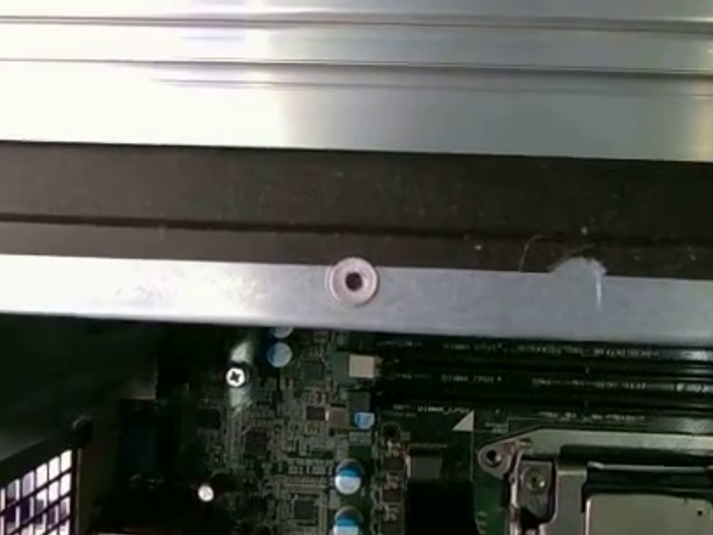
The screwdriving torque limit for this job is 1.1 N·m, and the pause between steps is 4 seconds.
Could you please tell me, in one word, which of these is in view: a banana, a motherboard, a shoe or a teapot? Motherboard
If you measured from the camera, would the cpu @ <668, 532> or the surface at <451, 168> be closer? The surface at <451, 168>.
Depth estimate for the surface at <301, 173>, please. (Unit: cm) 7 cm.
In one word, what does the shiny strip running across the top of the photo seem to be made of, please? Metal
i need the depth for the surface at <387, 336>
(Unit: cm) 22 cm.
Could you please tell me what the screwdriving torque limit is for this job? The screwdriving torque limit is 1.1 N·m.
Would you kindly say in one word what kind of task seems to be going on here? Servicing
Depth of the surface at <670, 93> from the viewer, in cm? 24 cm.
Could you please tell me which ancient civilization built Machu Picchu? Machu Picchu was built by the Inca civilization.
